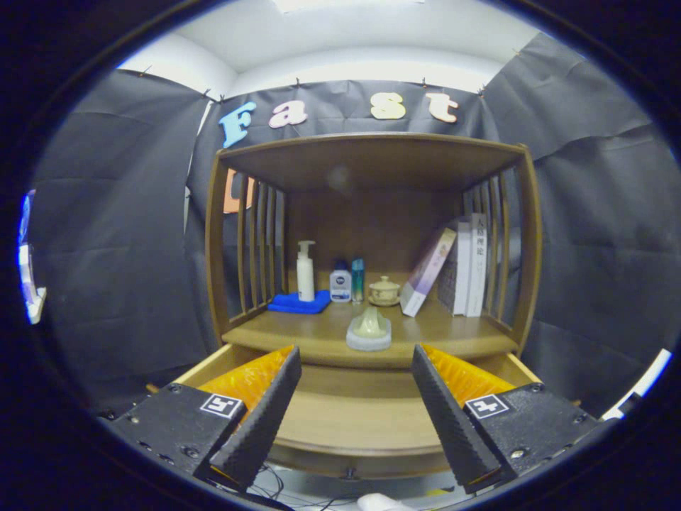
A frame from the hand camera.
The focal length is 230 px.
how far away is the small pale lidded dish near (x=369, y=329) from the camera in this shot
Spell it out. Thirteen inches
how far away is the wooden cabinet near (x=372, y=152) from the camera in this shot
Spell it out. Fourteen inches
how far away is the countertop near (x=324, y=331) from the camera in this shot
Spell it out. Seventeen inches
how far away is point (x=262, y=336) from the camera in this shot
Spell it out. Fifteen inches
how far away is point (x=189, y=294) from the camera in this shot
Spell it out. Thirty-nine inches
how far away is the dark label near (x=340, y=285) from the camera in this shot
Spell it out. Twenty-five inches
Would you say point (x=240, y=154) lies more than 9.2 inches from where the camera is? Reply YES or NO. YES
